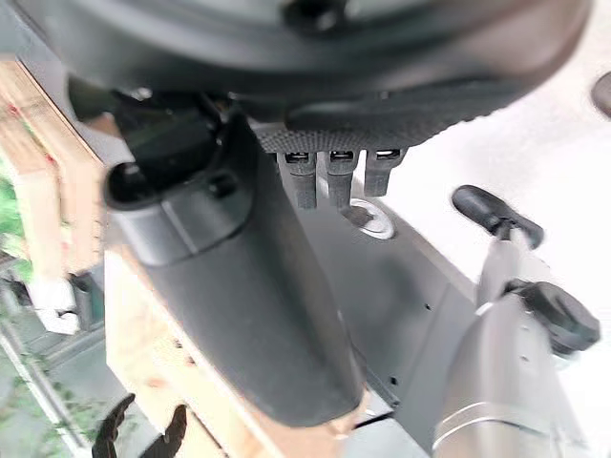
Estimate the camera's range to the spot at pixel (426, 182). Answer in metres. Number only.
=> 0.652
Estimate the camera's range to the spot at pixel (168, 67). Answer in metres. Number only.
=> 0.052
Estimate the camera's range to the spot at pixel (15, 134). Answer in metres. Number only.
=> 0.575
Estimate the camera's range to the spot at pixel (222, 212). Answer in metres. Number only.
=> 0.064
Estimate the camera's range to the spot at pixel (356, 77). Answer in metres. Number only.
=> 0.055
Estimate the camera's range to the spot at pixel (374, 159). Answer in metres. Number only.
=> 0.134
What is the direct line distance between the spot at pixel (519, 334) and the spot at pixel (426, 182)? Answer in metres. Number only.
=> 0.432
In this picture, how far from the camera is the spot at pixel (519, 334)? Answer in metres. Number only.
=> 0.285
